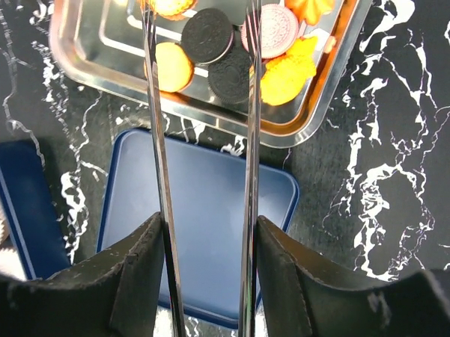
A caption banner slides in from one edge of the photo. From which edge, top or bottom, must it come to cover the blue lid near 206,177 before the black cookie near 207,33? bottom
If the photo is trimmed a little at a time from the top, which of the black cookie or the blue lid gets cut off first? the black cookie
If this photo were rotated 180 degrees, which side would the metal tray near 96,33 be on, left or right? right
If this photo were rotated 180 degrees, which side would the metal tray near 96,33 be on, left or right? right
